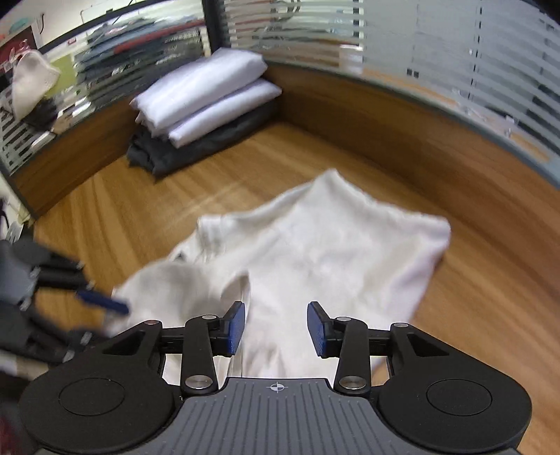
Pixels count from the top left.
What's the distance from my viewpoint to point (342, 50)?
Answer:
It's 12.8 in away.
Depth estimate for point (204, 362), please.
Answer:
2.6 in from the camera.
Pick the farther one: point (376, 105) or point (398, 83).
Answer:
Point (376, 105) is the more distant one.
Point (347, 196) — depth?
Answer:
It's about 12.8 in away.
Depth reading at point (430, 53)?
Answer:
It's 9.1 in away.
